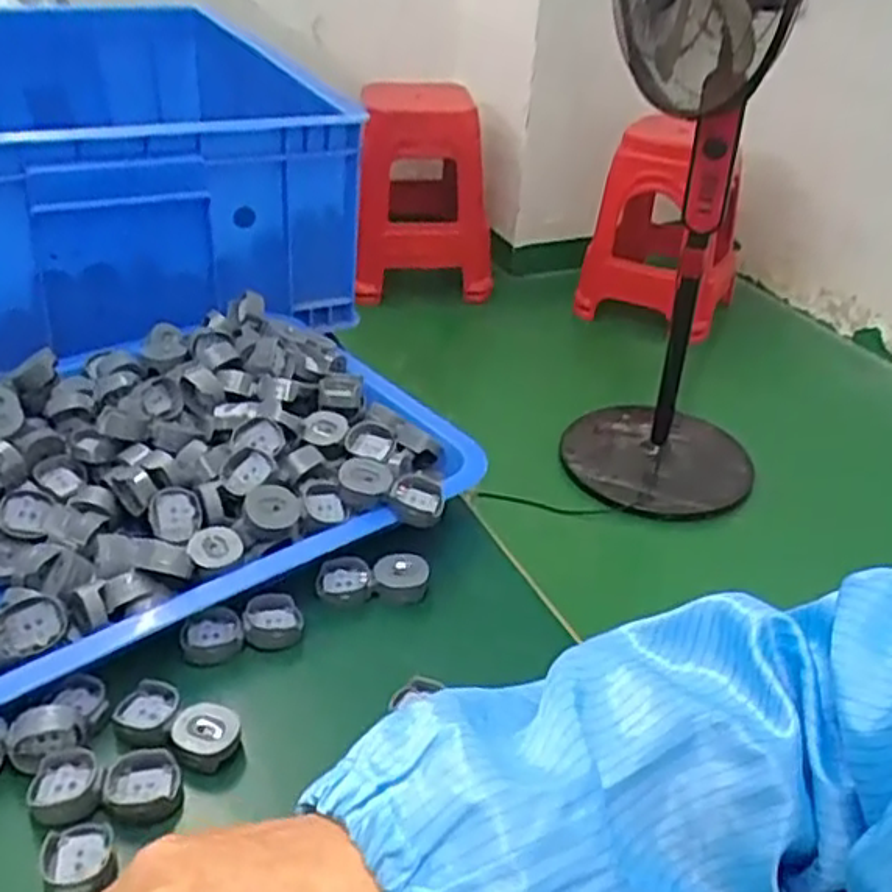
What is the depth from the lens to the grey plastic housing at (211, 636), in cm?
43.2
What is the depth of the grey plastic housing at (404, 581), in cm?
47.3
